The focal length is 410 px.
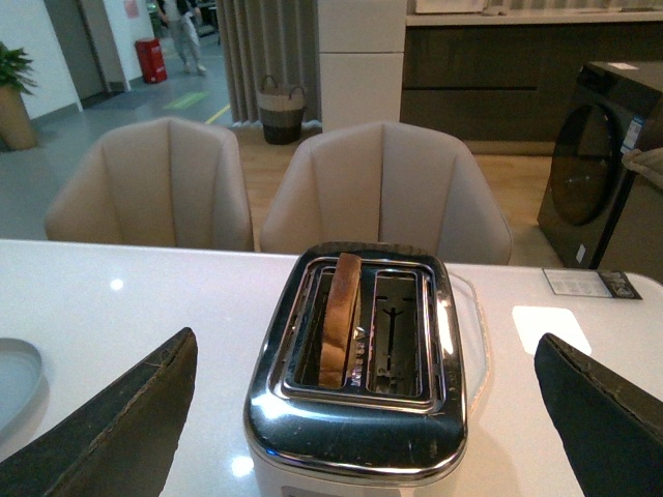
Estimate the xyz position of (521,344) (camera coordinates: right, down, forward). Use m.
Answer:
(0.264, 0.126, 0.571)

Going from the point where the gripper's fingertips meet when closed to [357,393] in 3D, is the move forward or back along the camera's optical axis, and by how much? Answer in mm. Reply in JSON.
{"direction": "forward", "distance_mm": 180}

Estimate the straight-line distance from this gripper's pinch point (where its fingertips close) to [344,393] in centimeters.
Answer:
19.4

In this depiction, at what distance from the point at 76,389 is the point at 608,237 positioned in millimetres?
1878

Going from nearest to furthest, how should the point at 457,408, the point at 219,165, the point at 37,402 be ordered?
1. the point at 457,408
2. the point at 37,402
3. the point at 219,165

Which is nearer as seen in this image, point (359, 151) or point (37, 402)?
point (37, 402)

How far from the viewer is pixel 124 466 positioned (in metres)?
0.07

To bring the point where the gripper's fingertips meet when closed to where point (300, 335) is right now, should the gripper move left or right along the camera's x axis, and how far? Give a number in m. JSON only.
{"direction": "left", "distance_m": 0.032}

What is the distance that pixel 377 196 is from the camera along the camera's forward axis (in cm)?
90.5

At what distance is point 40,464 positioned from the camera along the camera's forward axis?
60 mm

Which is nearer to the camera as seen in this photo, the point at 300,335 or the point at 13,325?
the point at 300,335

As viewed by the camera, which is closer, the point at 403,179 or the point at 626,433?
the point at 626,433

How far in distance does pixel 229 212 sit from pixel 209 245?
123mm

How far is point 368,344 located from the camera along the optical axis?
0.32 meters

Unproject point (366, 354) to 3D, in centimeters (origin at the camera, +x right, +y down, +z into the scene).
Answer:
(2.6, 7.6, 30.9)

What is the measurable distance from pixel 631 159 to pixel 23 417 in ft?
6.01

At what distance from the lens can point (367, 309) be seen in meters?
0.35

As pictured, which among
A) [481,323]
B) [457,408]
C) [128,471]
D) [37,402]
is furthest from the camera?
[481,323]

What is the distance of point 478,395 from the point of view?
493 millimetres

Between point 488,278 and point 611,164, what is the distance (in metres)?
1.33

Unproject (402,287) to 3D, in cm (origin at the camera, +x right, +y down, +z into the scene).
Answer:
(6.8, 3.3, 40.0)

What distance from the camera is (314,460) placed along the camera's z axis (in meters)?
0.25

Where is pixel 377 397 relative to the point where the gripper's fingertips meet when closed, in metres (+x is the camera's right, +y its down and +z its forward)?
(0.023, 0.074, 0.177)

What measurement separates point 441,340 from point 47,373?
0.51m

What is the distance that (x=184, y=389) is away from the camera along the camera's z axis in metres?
0.09

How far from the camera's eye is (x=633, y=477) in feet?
0.24
